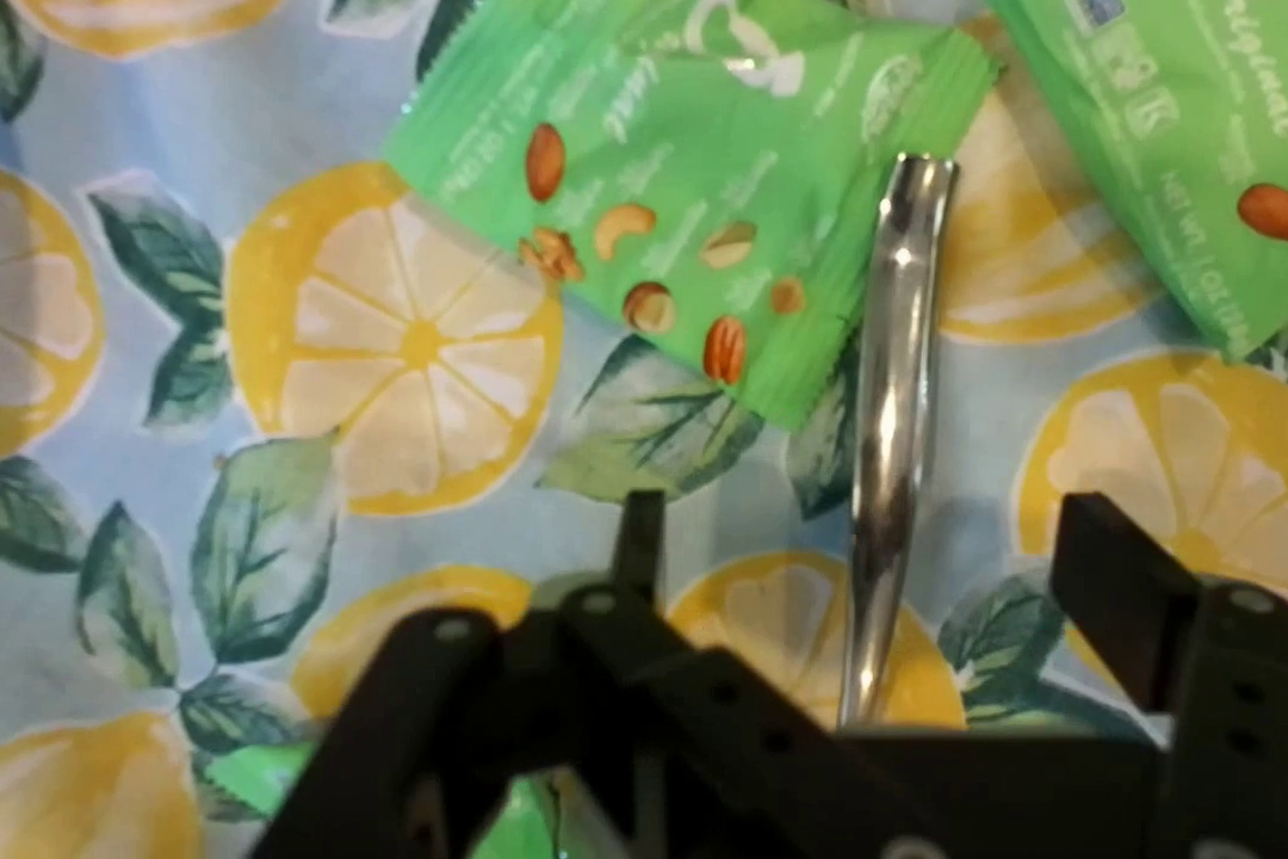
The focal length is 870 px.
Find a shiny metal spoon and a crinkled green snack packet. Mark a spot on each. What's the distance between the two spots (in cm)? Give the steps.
Shiny metal spoon: pixel (896, 391), depth ≈ 18.3 cm
Crinkled green snack packet: pixel (657, 138), depth ≈ 16.9 cm
Offset in the image plane ≈ 6.9 cm
Depth offset = 18.3 - 16.9 = 1.4 cm
Distance = sqrt(offset in the image plane^2 + depth offset^2) = sqrt(6.9^2 + 1.4^2) = 7.0 cm
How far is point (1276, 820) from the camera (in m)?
0.07
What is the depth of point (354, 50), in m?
0.19
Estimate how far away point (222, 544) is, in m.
0.20
